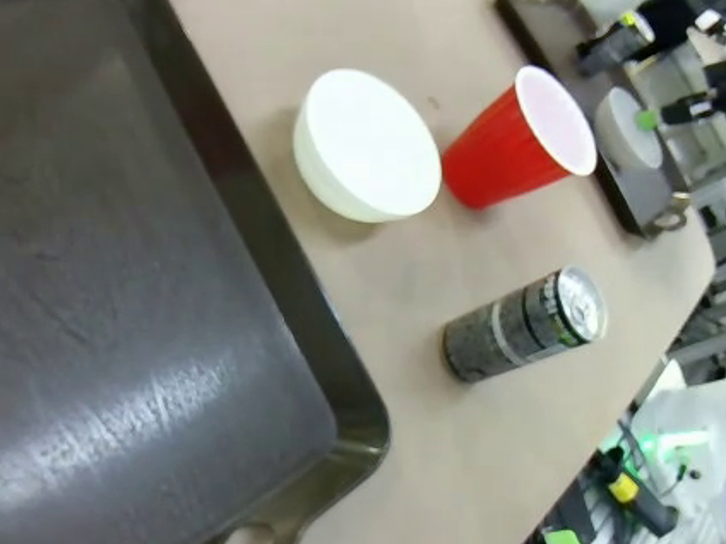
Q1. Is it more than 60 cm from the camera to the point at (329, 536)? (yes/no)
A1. no

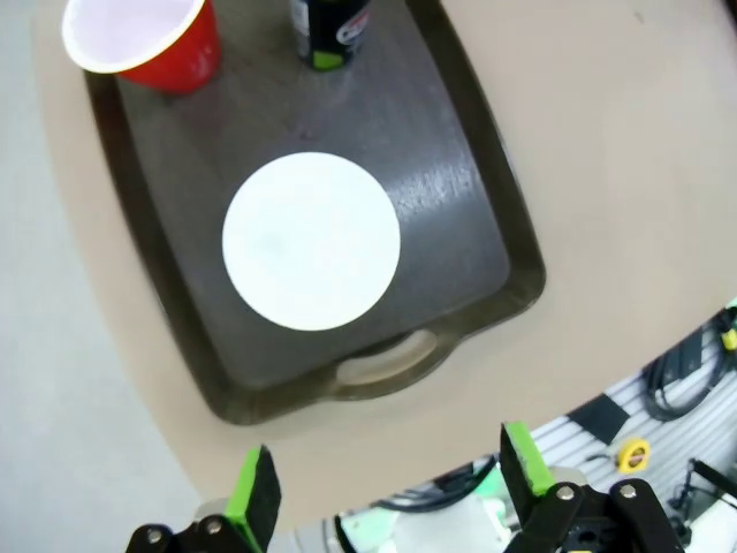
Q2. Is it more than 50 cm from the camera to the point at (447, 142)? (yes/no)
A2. no

